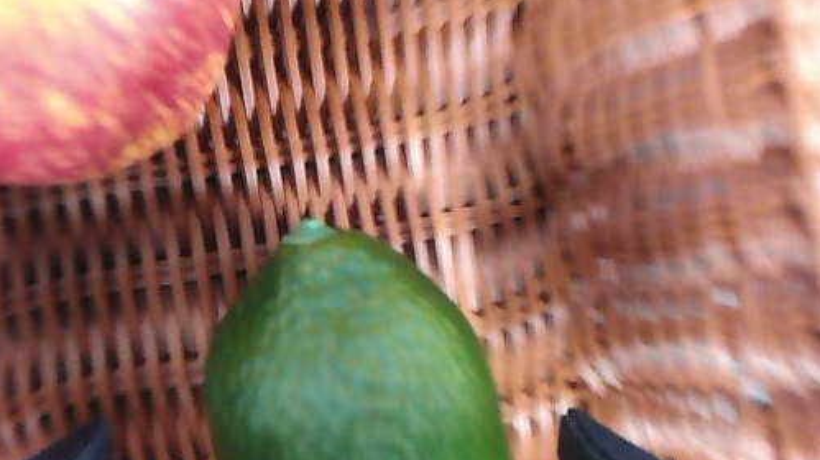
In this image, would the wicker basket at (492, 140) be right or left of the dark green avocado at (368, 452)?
right
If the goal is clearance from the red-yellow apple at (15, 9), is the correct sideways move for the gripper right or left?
right
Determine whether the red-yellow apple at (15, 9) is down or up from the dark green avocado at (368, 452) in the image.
up
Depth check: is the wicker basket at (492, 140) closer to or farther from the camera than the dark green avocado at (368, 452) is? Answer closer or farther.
farther
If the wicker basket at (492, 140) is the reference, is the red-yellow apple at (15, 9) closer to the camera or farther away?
closer
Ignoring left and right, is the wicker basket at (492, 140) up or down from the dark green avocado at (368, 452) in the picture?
up
